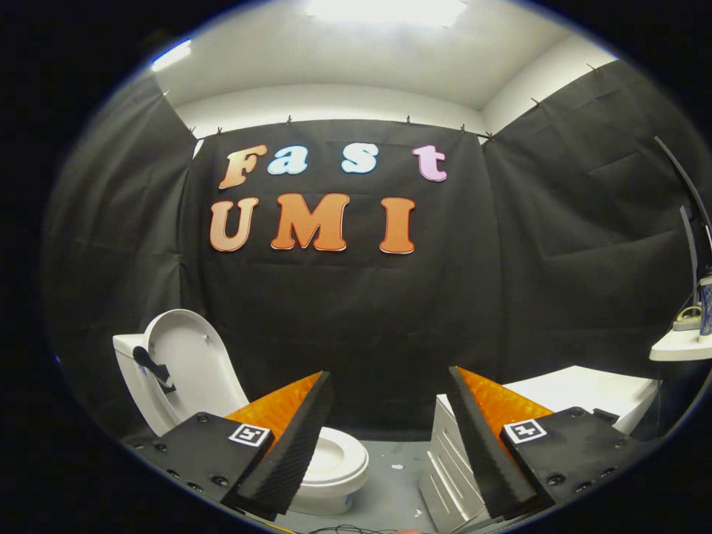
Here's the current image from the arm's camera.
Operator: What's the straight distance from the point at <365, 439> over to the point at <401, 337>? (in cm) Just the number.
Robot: 72.8
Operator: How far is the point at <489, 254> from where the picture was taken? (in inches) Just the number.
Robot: 45.6
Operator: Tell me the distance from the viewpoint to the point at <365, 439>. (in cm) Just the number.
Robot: 100.8
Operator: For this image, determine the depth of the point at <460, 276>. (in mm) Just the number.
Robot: 1149
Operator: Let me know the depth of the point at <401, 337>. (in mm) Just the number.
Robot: 1107
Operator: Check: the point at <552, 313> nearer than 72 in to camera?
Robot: yes
